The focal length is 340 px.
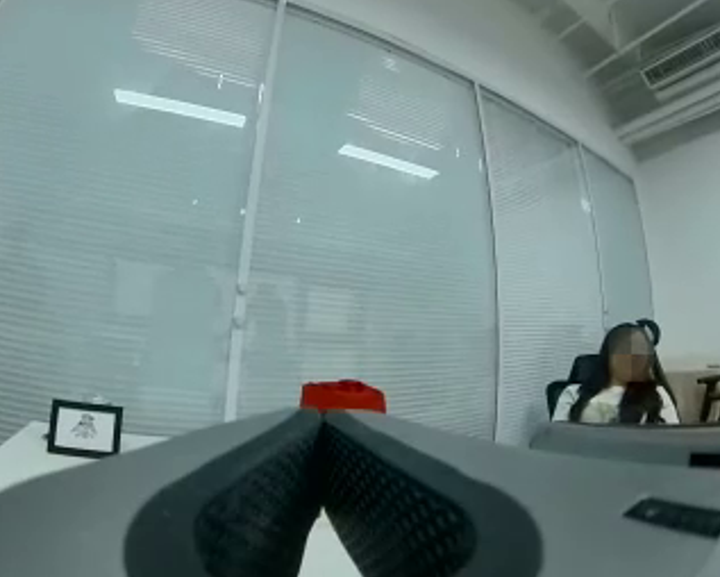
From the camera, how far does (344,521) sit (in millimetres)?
99

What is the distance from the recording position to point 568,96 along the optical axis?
2070 millimetres

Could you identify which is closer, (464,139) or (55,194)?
(55,194)

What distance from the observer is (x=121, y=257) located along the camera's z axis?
0.752 m

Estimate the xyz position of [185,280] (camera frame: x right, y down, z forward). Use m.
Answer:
(-0.459, -0.012, 0.833)

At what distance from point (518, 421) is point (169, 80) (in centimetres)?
182.7

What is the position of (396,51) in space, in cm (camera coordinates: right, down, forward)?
(18.6, -103.6, 129.5)

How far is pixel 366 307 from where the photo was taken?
1.096 m

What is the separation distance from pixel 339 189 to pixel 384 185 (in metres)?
0.187

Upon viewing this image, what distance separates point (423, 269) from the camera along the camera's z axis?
4.008 ft

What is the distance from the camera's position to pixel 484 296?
1.367m

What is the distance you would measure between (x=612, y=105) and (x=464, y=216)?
2.617m

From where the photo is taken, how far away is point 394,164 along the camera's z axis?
3.959ft

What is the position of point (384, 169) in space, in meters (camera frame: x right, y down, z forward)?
(0.096, -0.427, 1.185)

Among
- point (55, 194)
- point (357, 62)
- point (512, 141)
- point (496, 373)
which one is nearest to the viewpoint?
point (55, 194)

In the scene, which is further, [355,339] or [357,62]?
[357,62]

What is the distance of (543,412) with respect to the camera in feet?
4.891

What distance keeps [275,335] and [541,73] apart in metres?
2.349

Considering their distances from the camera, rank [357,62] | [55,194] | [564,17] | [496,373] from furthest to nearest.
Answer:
[564,17] > [496,373] > [357,62] > [55,194]

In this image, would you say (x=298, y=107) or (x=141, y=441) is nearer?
(x=141, y=441)

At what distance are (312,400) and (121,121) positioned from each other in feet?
2.964

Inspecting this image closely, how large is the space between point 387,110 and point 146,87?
874mm

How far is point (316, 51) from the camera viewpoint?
3.592 feet
